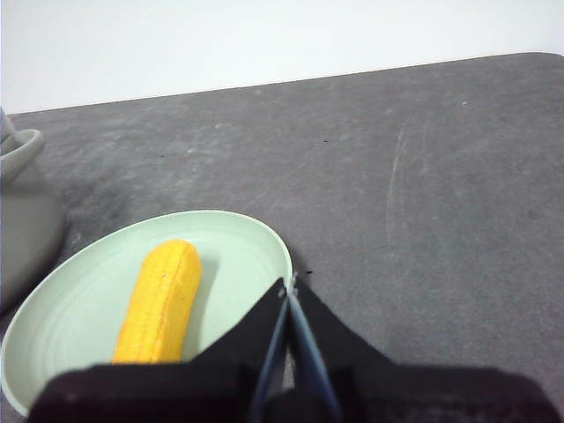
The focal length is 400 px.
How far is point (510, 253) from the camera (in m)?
0.295
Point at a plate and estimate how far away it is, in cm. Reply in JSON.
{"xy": [63, 330], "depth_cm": 29.1}
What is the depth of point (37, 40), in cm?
76.4
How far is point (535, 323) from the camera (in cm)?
24.4
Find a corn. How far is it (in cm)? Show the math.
Pixel: (155, 323)
Edge pixels: (130, 297), (189, 312)
Span in pixels = √((189 − 130)² + (312 − 297)²) = 61 px
Real span ≈ 3.9 cm
Distance = focal length × real span / span in pixels = 400 × 3.9 / 61 = 25.6 cm
